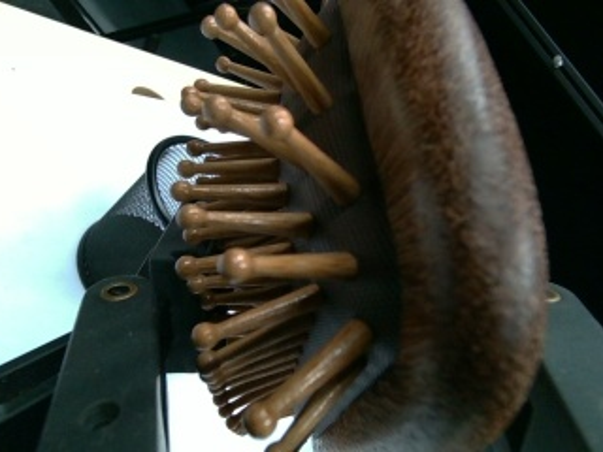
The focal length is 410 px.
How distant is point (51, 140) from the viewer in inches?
11.44

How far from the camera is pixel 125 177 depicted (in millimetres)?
326

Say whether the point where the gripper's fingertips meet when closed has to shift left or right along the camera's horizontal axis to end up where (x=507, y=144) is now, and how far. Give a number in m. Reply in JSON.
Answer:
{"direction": "right", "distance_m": 0.021}

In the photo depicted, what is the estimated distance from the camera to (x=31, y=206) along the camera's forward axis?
254mm

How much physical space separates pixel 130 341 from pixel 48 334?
0.203 meters

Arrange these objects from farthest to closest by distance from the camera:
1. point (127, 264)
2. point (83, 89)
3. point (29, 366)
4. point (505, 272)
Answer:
point (83, 89) > point (127, 264) > point (29, 366) > point (505, 272)

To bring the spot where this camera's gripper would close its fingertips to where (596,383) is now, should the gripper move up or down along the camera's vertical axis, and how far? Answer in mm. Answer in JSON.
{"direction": "down", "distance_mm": 21}

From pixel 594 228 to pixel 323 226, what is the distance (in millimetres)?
1128

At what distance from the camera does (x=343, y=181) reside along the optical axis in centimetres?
6.9

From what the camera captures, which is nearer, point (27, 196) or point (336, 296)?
point (336, 296)

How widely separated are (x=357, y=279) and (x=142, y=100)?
1.256ft

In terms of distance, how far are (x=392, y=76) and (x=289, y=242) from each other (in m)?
0.039

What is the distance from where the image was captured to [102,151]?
1.056ft

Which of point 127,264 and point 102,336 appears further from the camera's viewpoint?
point 127,264

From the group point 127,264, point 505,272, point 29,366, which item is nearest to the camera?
point 505,272

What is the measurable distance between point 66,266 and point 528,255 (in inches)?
10.68

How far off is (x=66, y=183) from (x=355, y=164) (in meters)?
0.277

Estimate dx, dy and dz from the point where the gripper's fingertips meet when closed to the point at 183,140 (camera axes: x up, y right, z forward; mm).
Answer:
(55, -77, 136)

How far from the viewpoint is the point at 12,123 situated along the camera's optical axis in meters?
0.273

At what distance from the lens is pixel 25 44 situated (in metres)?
0.333

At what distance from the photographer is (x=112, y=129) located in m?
0.341

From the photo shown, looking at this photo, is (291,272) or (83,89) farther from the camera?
(83,89)

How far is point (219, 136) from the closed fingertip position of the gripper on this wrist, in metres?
0.377

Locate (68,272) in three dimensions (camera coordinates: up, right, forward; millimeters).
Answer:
(-29, -148, 252)

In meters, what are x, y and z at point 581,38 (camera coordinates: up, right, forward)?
(0.430, 0.639, 0.963)

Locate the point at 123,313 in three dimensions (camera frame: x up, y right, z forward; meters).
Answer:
(-0.016, -0.032, 0.072)

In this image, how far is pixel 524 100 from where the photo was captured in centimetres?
104.1
